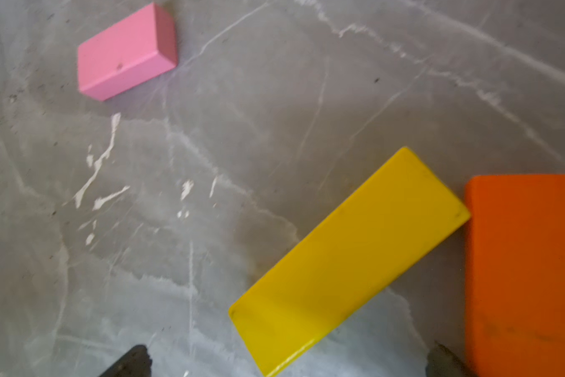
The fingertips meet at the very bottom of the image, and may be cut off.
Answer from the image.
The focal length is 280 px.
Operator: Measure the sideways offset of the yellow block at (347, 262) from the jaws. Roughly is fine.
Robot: right: 2 centimeters
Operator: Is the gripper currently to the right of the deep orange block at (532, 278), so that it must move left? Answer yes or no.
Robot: no
